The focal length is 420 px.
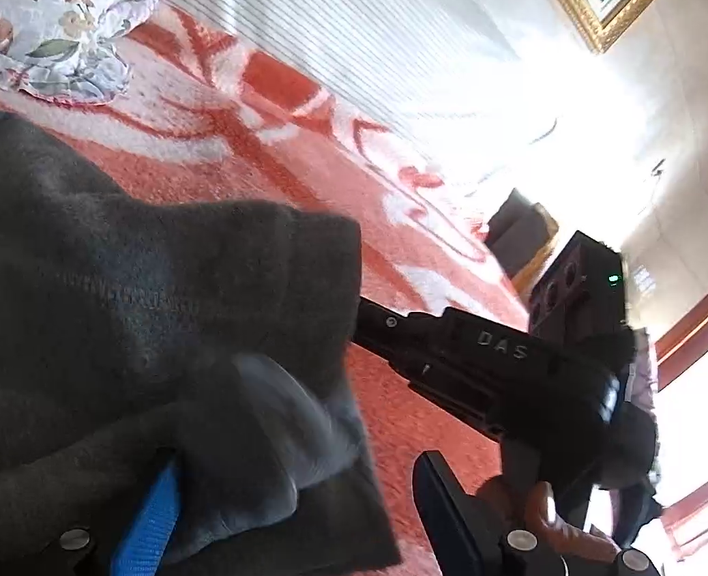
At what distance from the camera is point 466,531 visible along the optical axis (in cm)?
7.6

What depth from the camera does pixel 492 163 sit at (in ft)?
2.704

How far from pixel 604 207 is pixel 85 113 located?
1691 millimetres

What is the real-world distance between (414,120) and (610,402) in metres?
0.635

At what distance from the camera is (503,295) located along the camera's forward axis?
2.250 feet

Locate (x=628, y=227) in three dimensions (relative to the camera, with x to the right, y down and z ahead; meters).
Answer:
(1.263, -0.317, 1.618)

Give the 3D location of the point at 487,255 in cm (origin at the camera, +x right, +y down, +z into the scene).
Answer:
(26.2, -6.8, 79.7)

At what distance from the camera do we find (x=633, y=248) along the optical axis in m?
1.770

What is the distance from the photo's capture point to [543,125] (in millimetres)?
825

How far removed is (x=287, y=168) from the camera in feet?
1.385

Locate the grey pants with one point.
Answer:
[35,325]

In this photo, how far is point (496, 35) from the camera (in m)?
0.667

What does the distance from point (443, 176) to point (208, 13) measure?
1.694ft

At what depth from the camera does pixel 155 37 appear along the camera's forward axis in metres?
0.413

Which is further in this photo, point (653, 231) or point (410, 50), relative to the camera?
point (653, 231)

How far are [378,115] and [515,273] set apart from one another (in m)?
0.772

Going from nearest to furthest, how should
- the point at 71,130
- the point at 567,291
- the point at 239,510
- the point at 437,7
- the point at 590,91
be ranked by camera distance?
the point at 239,510 < the point at 567,291 < the point at 71,130 < the point at 437,7 < the point at 590,91

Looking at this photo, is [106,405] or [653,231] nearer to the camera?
[106,405]
